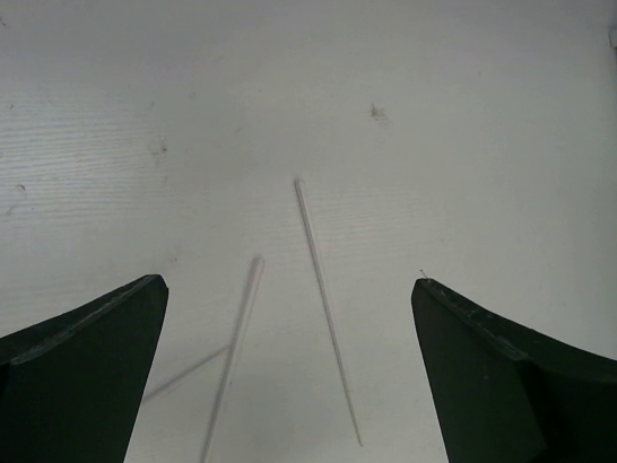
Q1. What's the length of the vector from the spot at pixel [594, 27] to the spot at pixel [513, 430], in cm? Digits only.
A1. 63.3

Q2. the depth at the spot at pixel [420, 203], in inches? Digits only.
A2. 16.5

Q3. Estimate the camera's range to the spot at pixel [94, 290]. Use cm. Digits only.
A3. 30.1

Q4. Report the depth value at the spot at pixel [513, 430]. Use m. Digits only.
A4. 0.082

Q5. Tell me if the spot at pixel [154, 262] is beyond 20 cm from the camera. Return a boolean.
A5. true

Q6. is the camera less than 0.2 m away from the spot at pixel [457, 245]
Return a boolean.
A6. false

